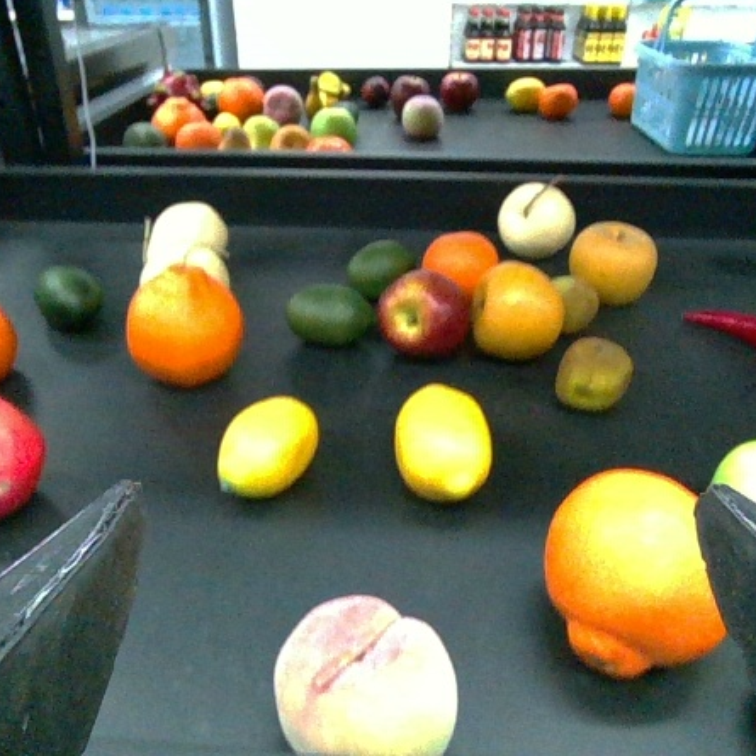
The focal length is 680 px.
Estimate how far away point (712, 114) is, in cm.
117.2
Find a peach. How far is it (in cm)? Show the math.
Position in the image: (366, 682)
Edge pixels: (274, 675), (454, 675)
Apparent size = 454 − 274 = 180 px
Physical size ≈ 7.9 cm
Depth = focal length × physical size / apparent size = 680 × 7.9 / 180 = 29.8 cm
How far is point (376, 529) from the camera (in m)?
0.455
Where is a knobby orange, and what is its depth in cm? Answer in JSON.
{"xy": [637, 569], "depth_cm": 31.9}
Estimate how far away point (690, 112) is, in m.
1.168
